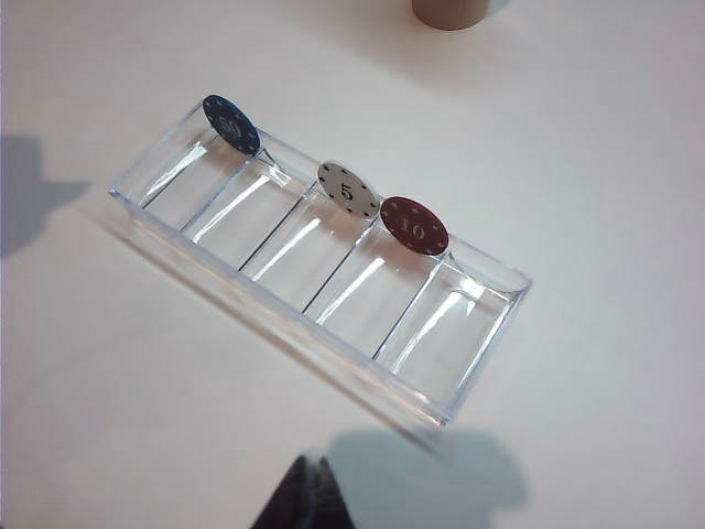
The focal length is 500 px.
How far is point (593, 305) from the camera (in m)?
0.249
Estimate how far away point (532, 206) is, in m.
0.276
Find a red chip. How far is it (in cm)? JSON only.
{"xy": [416, 228], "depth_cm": 24.6}
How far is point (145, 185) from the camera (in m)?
0.294
